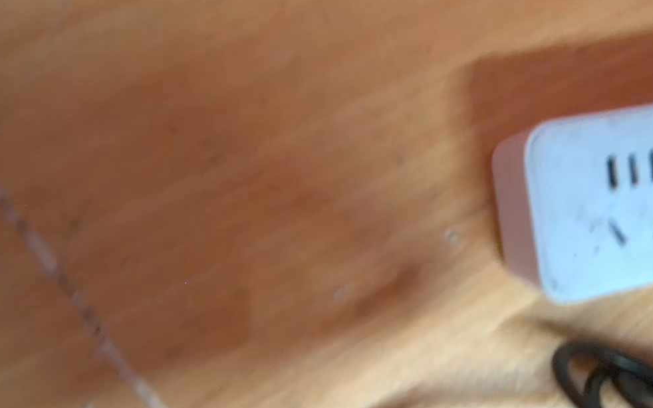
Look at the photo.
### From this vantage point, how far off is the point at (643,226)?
10.5 cm

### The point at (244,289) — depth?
12.8 cm

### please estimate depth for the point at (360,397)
12.9 cm

